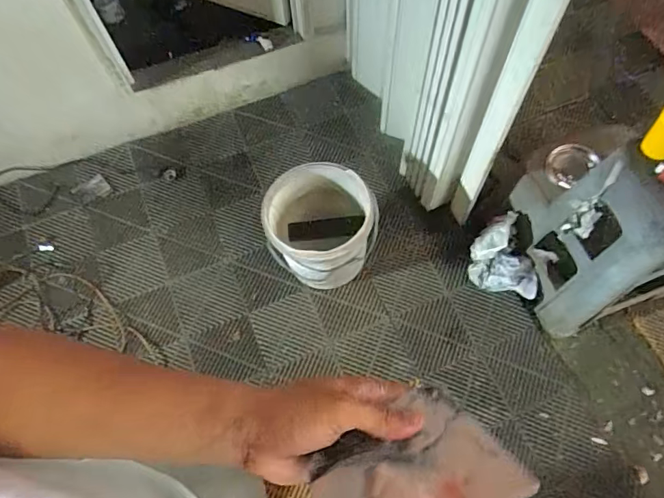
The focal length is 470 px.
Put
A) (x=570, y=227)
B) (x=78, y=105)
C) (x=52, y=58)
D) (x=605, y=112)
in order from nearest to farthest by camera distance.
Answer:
(x=570, y=227) → (x=52, y=58) → (x=78, y=105) → (x=605, y=112)

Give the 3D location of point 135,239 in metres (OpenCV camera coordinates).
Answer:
(-0.665, -0.031, 1.600)

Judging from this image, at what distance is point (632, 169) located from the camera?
3.259 feet

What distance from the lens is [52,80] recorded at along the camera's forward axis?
140.7 centimetres

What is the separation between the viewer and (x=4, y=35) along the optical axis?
1273 mm

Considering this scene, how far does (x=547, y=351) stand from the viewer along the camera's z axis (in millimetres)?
1413

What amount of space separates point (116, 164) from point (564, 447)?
1694mm

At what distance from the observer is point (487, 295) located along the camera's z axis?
144.6 cm

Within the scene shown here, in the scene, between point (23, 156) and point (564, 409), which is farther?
point (23, 156)

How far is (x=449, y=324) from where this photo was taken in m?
1.467

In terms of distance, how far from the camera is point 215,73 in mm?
1646

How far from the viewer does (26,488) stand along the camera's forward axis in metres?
0.306

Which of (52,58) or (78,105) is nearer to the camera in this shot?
(52,58)

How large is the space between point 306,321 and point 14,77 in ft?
3.656

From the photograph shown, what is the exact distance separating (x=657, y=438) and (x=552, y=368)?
32.5cm

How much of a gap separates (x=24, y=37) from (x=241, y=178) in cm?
73.0

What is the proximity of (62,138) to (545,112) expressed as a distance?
1815 millimetres

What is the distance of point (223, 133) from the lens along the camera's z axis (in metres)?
1.759

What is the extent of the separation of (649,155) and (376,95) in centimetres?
106.8

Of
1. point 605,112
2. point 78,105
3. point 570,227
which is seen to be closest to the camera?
point 570,227

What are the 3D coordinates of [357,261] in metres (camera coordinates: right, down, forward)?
(0.075, 0.036, 1.331)

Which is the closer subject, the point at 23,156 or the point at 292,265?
the point at 292,265

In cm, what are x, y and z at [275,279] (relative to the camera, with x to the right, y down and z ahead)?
(-18.2, 9.9, 153.1)
